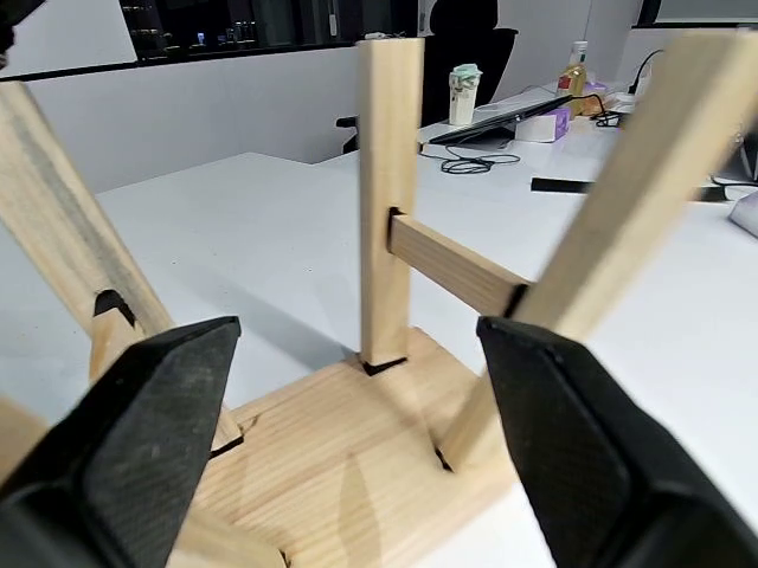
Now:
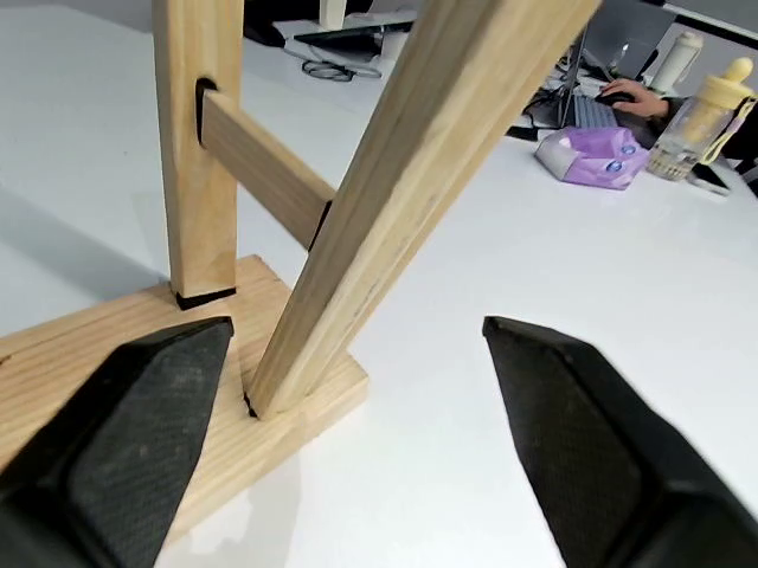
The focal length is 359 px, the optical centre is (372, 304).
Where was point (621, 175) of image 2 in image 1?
out of view
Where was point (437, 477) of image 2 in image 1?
out of view
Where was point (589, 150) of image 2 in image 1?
out of view
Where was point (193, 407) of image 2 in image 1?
on the gripper
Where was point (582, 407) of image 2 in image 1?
on the gripper
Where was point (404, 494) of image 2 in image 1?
out of view
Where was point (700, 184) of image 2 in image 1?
out of view
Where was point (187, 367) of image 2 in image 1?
on the gripper
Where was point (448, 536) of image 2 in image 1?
out of view
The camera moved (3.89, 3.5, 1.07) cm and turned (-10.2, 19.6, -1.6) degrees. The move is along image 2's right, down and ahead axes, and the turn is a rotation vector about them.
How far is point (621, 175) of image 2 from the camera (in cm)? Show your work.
Match in image 1: out of view, so can't triangulate
Depth by eye ~ 52.2 cm
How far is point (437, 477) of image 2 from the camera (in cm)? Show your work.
Match in image 1: out of view, so can't triangulate
Depth by eye ~ 19.9 cm
